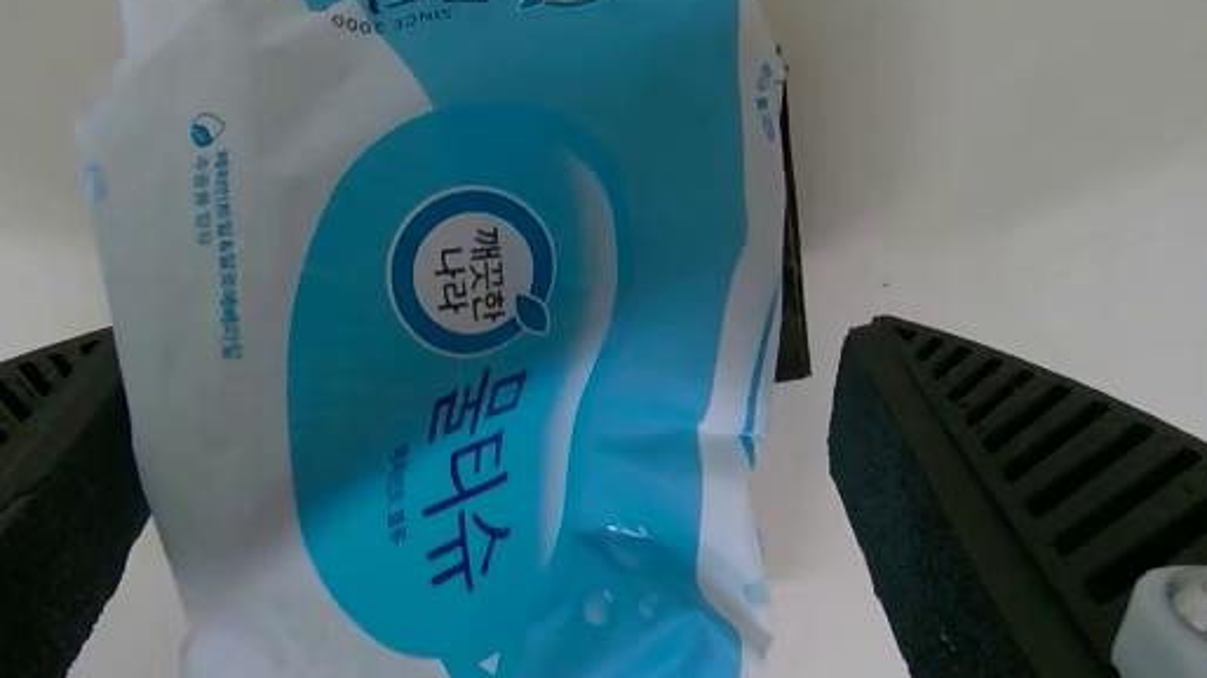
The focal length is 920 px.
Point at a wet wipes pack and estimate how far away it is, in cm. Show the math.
Location: (440, 207)
Opposite edges: (124, 384), (778, 282)
Size in pixels = √((778 - 124)² + (384 - 282)²) = 662 px
True size ≈ 7.7 cm
Distance = focal length × true size / size in pixels = 920 × 7.7 / 662 = 10.7 cm
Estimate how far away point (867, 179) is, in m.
0.16
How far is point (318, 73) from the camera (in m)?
0.10
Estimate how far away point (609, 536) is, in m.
0.12
